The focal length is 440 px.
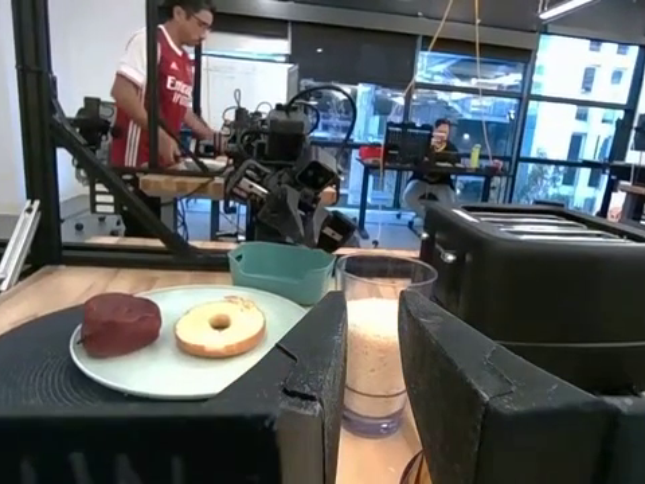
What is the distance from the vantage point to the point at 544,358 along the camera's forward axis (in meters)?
0.43

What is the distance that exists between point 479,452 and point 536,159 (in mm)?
4825

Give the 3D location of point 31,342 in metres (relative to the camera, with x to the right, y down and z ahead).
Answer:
(-0.310, 0.107, 0.481)

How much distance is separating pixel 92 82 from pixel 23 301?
139.49 inches

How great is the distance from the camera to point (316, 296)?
0.65 m

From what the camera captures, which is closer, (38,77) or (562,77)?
(38,77)

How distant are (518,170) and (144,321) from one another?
455.2 centimetres

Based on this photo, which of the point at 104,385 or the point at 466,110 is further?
the point at 466,110

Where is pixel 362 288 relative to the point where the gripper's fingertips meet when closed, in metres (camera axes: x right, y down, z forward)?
(0.016, 0.018, 0.239)

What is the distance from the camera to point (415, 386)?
91mm

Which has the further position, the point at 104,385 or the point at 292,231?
the point at 292,231

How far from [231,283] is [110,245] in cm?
25.5

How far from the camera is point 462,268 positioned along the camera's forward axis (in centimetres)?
45.8

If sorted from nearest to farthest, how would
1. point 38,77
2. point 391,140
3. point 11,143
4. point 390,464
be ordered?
point 390,464 → point 38,77 → point 11,143 → point 391,140

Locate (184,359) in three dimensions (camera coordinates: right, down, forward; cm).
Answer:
(-13.8, 11.8, 44.9)

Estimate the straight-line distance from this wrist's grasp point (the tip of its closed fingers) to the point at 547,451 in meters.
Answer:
0.06

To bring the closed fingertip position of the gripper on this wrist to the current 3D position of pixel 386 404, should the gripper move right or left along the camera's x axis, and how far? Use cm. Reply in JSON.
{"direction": "right", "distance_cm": 3.8}

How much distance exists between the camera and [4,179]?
143.22 inches

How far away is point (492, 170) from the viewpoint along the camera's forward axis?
4.37m

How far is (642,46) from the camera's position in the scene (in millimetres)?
4044

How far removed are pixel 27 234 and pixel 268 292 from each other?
38.8 centimetres

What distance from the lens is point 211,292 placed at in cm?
61.9

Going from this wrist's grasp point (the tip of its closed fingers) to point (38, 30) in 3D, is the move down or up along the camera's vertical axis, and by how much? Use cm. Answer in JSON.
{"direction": "up", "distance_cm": 33.7}

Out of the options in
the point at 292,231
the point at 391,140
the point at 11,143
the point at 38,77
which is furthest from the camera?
the point at 391,140

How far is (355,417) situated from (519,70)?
4.68 meters

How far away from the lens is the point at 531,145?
4322 mm

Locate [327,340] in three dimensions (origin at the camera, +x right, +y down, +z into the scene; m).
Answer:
(0.001, 0.017, 0.078)
